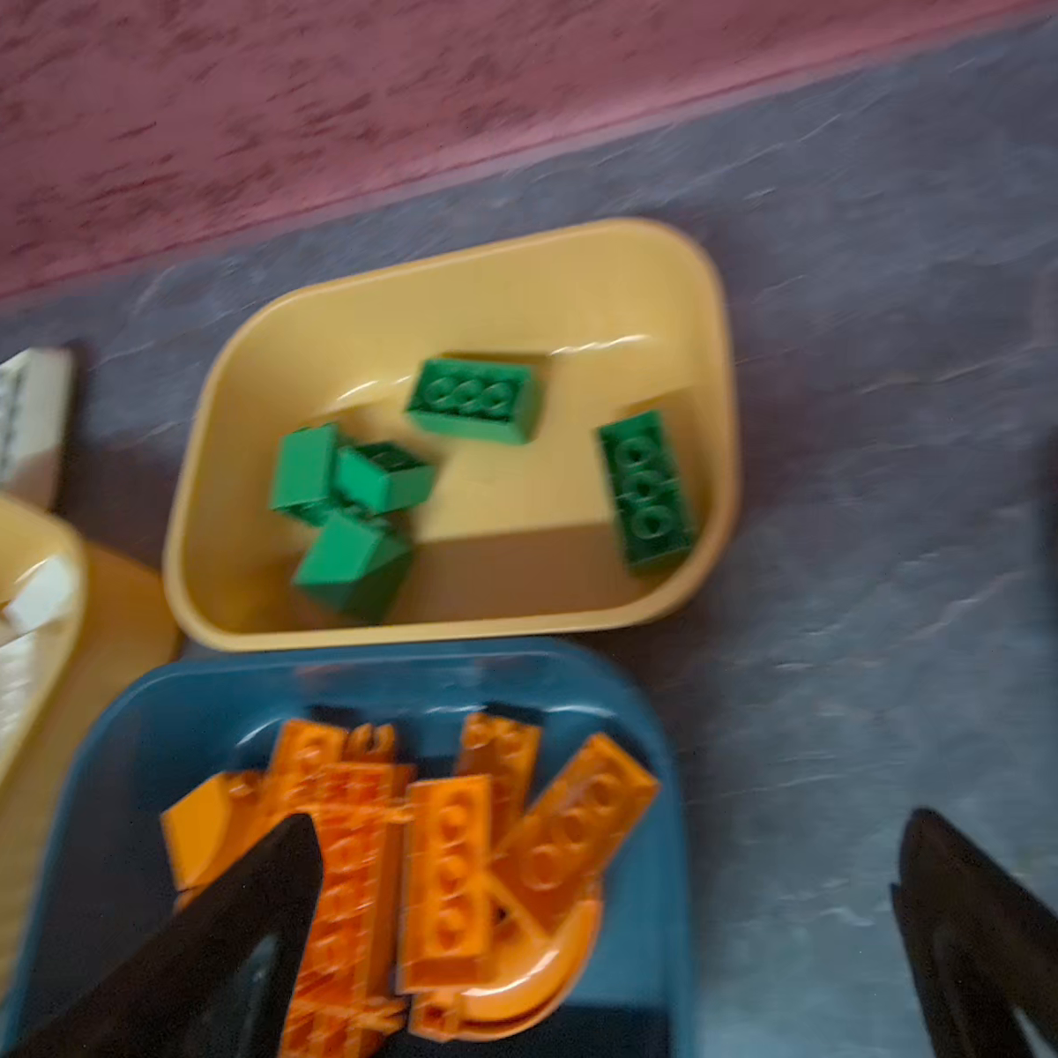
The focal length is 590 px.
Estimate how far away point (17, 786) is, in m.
0.259
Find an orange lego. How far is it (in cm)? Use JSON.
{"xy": [558, 850], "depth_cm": 21.3}
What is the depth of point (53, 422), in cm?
38.4
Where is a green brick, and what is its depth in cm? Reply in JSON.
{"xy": [476, 398], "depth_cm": 29.7}
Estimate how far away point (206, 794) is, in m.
0.253
